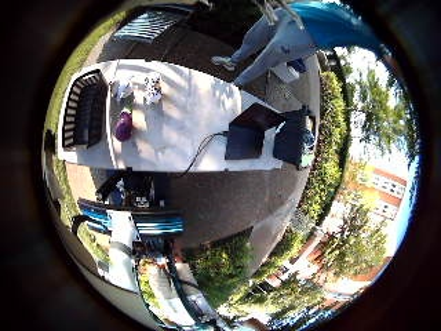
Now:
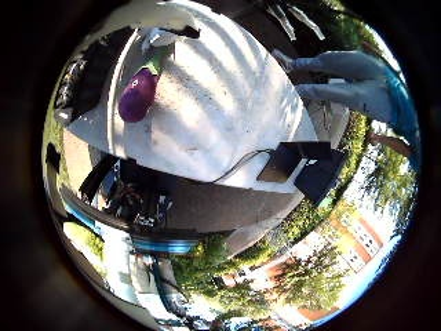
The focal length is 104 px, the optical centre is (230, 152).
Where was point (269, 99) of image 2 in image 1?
[203, 98]
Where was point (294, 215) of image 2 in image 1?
[307, 194]
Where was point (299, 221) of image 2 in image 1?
[315, 196]
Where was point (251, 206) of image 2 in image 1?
[257, 197]
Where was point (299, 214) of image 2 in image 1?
[312, 190]
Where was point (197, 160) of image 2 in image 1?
[169, 155]
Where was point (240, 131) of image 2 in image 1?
[190, 127]
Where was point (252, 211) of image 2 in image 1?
[261, 202]
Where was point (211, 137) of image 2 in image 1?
[172, 137]
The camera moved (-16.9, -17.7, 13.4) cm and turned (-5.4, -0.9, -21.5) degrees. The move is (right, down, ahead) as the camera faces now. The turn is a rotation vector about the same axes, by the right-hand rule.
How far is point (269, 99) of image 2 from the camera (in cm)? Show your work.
Match in image 1: (203, 98)
Lens distortion: too large to triangulate
Depth ≈ 37.2 cm
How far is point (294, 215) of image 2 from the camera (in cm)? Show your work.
Match in image 1: (307, 194)
Lens distortion: too large to triangulate
Depth ≈ 328.7 cm
